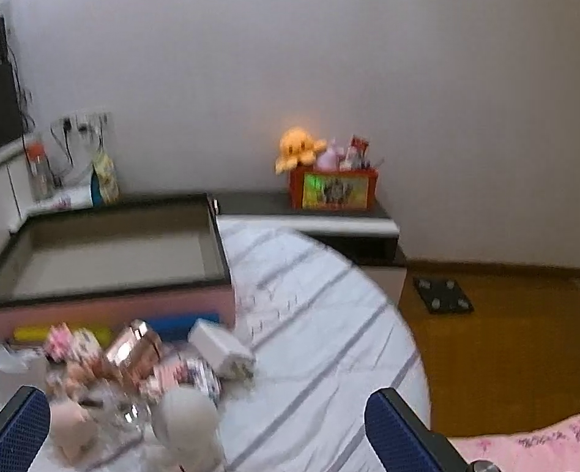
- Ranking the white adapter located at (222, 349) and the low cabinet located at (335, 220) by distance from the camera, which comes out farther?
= low cabinet
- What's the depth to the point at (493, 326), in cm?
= 154.3
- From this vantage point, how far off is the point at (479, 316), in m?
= 1.605
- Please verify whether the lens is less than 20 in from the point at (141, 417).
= yes
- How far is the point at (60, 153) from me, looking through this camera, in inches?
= 56.4
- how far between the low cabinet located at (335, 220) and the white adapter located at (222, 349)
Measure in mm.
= 1120
